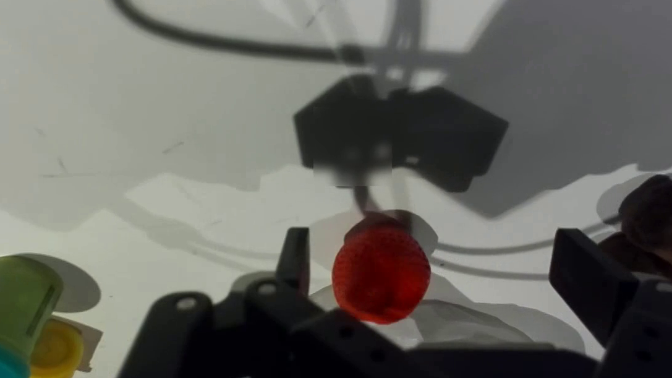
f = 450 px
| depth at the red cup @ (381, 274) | 19.4 cm |
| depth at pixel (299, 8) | 15.6 cm |
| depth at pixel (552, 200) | 21.3 cm |
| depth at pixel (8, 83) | 17.6 cm |
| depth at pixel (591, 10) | 15.5 cm |
